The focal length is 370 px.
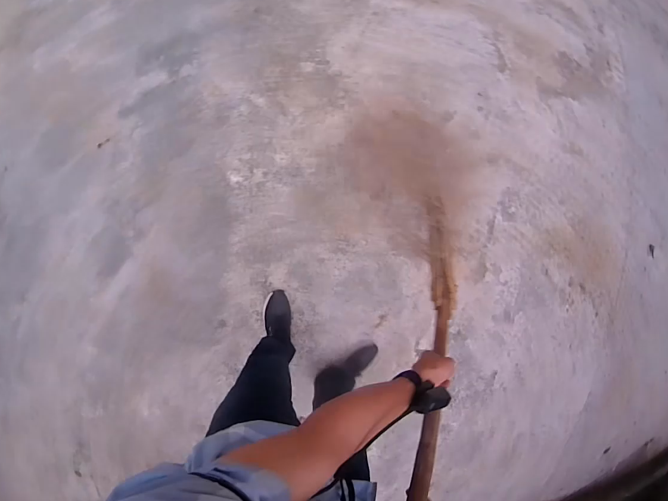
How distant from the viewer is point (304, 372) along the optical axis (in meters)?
1.415

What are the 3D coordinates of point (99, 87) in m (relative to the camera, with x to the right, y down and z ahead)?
(-1.004, -0.696, 1.232)

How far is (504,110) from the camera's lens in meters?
1.517

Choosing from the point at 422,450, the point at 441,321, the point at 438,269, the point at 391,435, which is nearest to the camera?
the point at 422,450

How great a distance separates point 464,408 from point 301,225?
115.8cm

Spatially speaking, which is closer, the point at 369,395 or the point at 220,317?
the point at 369,395

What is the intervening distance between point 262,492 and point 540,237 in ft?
5.754

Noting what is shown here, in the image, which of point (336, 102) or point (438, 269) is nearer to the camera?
point (438, 269)

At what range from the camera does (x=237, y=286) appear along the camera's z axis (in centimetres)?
135.8

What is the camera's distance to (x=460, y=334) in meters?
1.547

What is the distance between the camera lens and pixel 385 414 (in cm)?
42.7

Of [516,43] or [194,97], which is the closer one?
[194,97]

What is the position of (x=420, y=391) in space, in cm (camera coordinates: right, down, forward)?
(13.1, 20.6, 50.1)

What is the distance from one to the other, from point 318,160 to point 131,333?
1.016 metres

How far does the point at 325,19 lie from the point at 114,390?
1859 millimetres

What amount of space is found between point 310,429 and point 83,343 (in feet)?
4.527

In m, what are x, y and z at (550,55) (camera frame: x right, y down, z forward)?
(1.252, -0.994, 1.555)

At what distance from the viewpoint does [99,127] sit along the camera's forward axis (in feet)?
4.055

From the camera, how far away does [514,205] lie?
1.555 metres

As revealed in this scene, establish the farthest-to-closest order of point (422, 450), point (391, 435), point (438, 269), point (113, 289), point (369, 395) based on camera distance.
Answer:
point (391, 435)
point (113, 289)
point (438, 269)
point (422, 450)
point (369, 395)

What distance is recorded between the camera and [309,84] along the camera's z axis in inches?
54.38

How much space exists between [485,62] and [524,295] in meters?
1.116

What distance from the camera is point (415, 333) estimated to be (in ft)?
4.902
